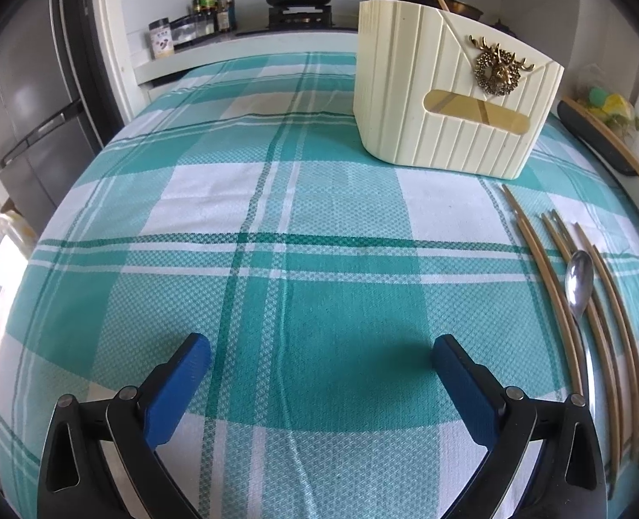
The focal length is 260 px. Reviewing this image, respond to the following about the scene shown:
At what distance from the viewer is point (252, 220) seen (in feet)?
0.502

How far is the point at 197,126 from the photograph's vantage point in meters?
0.239

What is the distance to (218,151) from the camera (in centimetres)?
20.2

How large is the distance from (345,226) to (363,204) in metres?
0.023

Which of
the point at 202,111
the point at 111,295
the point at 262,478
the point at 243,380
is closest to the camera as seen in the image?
the point at 262,478

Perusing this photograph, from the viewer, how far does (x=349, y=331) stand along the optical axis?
0.114 metres

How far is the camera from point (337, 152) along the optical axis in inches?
7.72

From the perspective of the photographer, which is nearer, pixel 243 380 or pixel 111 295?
pixel 243 380

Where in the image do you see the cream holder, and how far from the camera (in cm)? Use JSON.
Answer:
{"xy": [451, 99], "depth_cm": 13.9}

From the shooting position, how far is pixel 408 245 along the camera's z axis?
0.141 metres

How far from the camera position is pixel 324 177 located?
178mm

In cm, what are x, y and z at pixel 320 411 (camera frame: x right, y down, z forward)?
(0.0, 6.1, 9.4)

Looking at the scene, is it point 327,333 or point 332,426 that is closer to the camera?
point 332,426

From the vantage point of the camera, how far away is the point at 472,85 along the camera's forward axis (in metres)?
0.124

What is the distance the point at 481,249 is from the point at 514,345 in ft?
0.207

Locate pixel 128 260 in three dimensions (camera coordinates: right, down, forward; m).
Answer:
(-0.122, 0.000, 0.136)

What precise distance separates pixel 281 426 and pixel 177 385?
1.73 inches

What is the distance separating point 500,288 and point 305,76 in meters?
0.383
